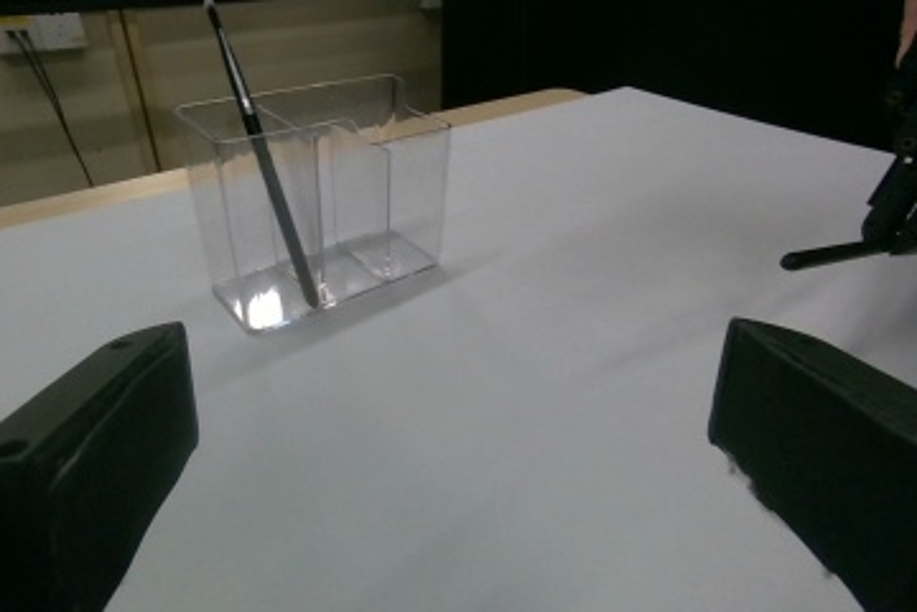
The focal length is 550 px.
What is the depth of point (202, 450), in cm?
22.1
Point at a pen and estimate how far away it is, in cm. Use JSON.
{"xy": [245, 103], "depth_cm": 26.9}
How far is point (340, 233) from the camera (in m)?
0.278
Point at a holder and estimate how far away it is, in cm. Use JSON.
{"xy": [357, 149], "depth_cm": 26.0}
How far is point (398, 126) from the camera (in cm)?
31.8
